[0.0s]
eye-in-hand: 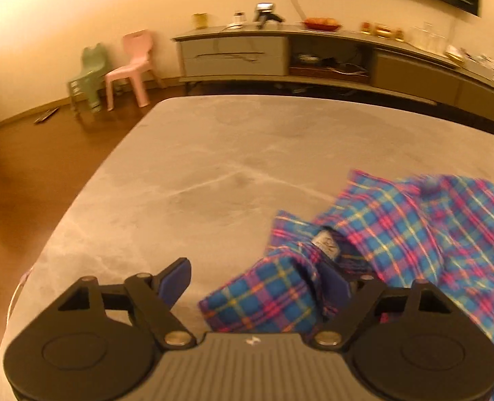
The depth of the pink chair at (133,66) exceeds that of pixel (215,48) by 248 millimetres.
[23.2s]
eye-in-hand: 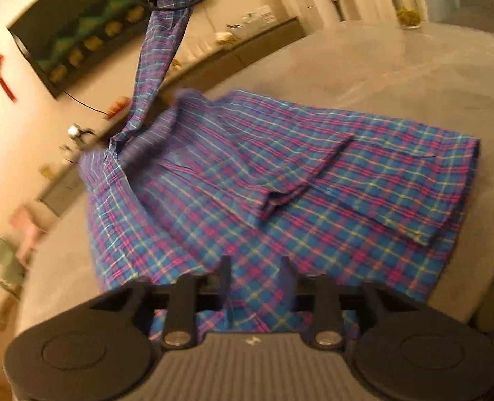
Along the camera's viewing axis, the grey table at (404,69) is 284 millimetres out.
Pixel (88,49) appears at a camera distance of 1272 millimetres.
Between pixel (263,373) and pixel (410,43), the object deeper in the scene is pixel (410,43).
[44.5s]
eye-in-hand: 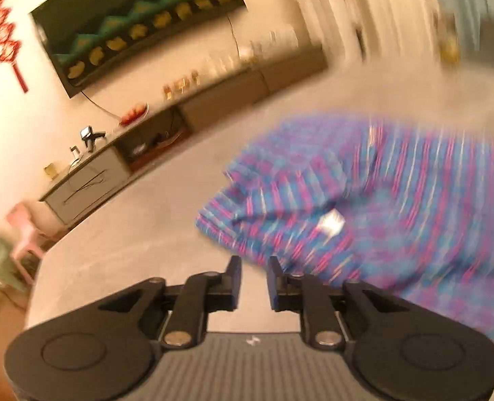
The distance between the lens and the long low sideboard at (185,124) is 1627 millimetres.
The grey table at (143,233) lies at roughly 374 millimetres from the camera.
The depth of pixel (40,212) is 1534 millimetres.
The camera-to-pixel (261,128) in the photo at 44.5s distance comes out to 521 millimetres.
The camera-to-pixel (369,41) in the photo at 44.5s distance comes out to 1605 millimetres.
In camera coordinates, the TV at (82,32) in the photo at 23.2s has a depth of 1174 millimetres.
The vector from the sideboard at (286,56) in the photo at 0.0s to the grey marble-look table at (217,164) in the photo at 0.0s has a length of 1240 millimetres.
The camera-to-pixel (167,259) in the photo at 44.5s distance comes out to 305 millimetres.
